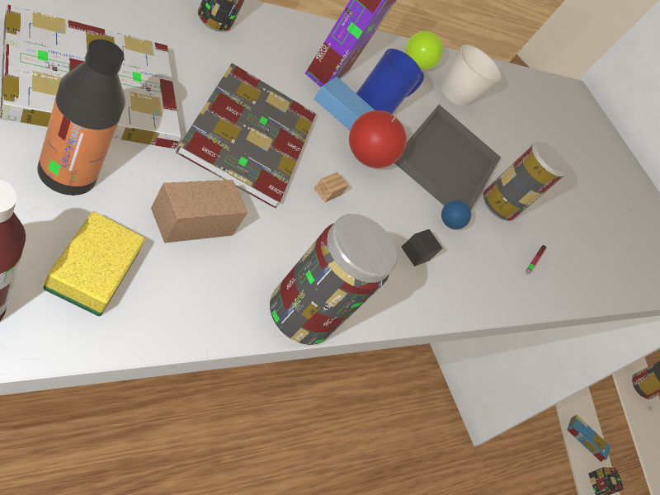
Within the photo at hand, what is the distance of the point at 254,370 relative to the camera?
1.618 meters

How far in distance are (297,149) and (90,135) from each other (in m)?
0.316

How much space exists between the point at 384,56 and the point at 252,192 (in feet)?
1.078

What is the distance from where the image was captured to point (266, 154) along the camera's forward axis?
81.9cm

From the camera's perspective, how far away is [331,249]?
60.3 centimetres

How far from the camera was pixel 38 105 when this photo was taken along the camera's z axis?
2.203 feet

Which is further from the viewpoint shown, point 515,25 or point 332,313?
point 515,25

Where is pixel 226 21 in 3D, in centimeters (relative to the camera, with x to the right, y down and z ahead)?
(-14.8, -32.3, 92.4)

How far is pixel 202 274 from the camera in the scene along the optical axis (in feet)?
2.238

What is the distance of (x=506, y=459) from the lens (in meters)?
1.864

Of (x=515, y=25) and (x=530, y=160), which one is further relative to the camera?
(x=515, y=25)

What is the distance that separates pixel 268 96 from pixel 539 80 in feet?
2.546

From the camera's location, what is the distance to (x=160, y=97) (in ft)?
2.517

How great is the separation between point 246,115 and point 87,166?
0.267 metres

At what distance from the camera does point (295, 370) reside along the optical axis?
1680 millimetres

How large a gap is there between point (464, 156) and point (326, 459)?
34.21 inches

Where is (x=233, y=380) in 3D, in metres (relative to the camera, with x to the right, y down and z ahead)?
(-0.234, 0.325, 1.573)

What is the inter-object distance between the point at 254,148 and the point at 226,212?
0.158 metres

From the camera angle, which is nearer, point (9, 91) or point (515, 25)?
point (9, 91)

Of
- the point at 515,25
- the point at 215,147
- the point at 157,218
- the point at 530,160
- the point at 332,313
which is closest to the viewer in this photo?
the point at 332,313

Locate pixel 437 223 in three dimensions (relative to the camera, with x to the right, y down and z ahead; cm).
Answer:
(15.7, -3.5, 93.8)

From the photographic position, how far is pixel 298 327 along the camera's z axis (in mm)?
668

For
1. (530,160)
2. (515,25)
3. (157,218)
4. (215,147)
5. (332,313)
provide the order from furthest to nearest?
(515,25) > (530,160) > (215,147) > (157,218) > (332,313)
